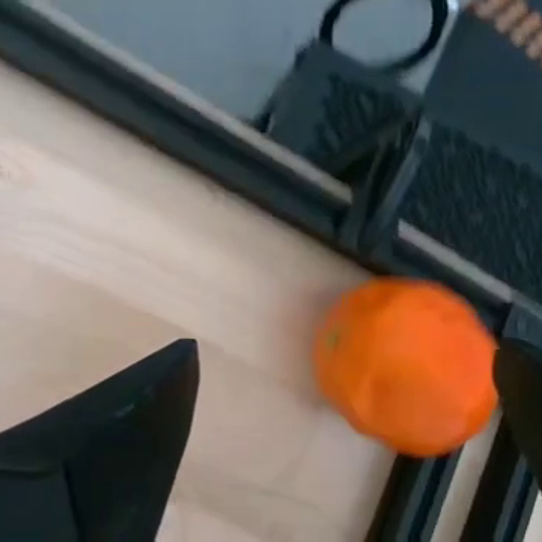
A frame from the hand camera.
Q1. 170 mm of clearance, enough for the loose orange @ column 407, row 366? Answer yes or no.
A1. Yes.

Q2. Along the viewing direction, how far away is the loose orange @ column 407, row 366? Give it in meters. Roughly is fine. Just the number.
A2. 0.18

